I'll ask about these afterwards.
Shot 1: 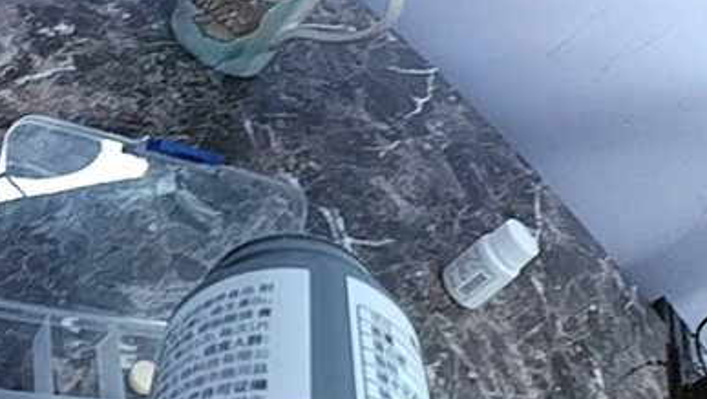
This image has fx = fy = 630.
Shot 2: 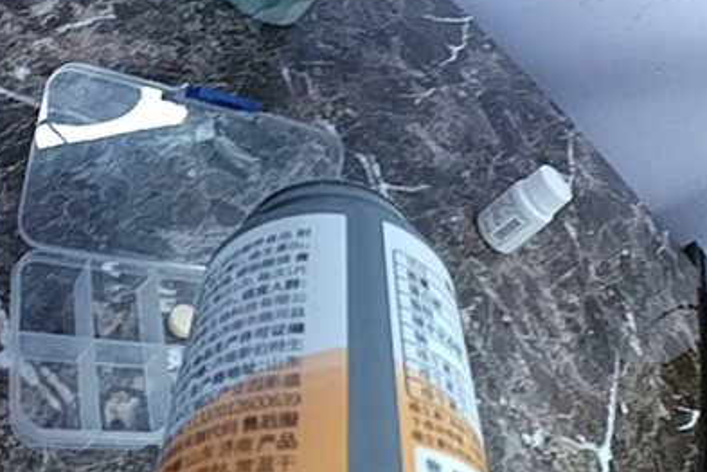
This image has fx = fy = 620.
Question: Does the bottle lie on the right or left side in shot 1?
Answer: right

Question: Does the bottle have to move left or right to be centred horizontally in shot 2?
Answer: left

